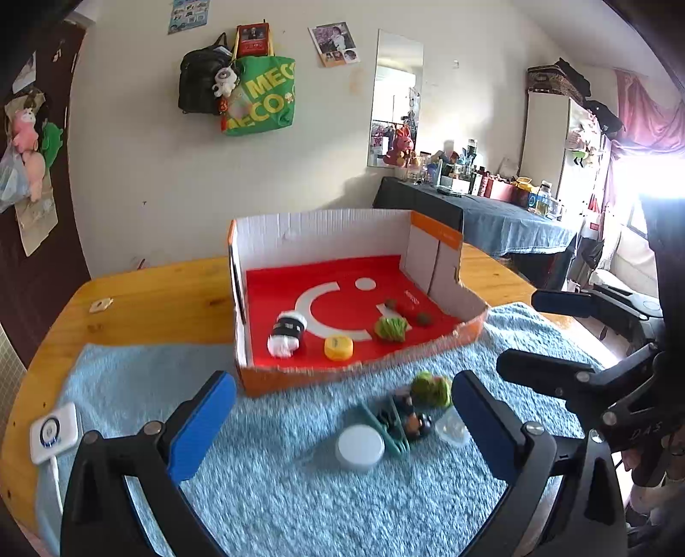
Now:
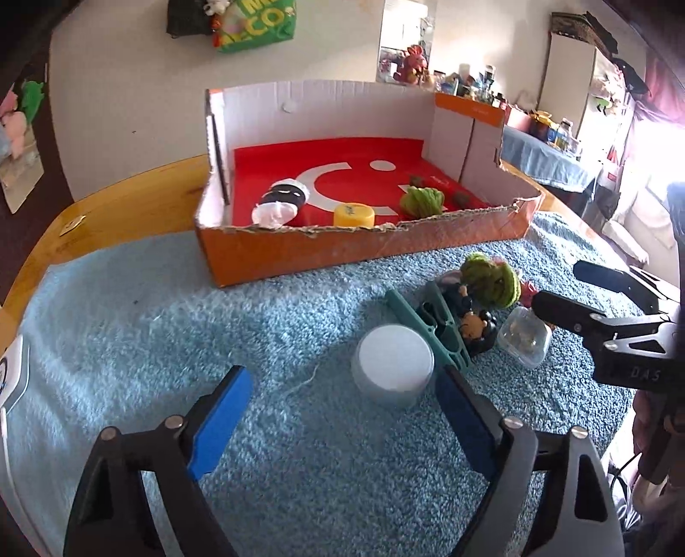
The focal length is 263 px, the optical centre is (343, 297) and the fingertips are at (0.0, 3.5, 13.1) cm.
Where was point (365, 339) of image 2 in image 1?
[343, 435]
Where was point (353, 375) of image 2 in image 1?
[336, 454]
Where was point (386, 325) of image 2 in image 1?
[357, 425]
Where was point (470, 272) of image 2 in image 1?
[416, 388]
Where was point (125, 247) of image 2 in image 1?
[163, 349]
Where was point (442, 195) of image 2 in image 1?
[406, 322]
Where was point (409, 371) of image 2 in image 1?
[368, 453]
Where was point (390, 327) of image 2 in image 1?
[358, 428]
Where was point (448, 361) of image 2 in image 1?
[393, 447]
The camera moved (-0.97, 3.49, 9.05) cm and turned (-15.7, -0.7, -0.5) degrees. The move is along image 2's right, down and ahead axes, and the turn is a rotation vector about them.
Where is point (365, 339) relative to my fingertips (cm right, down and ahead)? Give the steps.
Match in image 1: (343, 435)
Lens distortion: too large to triangulate
Depth by eye ≈ 12.6 cm
Right of the camera = (x - centre x) · depth / focal length = (365 - 343) · 12.6 / 263 = 1.1 cm
Down from the camera = (y - centre y) · depth / focal length = (339 - 297) · 12.6 / 263 = 2.0 cm
Offset = (right, down, depth) - fingertips = (1.1, 2.0, 12.6) - (0.0, 3.5, 13.1) = (1.1, -1.5, -0.5) cm
Would the fingertips close on that exact spot? maybe
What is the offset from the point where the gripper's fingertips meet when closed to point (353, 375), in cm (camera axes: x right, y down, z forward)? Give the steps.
Match in image 1: (336, 454)
Lens distortion: too large to triangulate
Depth by eye ≈ 12.2 cm
Right of the camera = (x - centre x) · depth / focal length = (353 - 343) · 12.2 / 263 = 0.5 cm
Down from the camera = (y - centre y) · depth / focal length = (375 - 297) · 12.2 / 263 = 3.6 cm
Offset = (right, down, depth) - fingertips = (0.5, 3.6, 12.2) - (0.0, 3.5, 13.1) = (0.5, 0.1, -0.9) cm
Would the fingertips close on that exact spot? yes
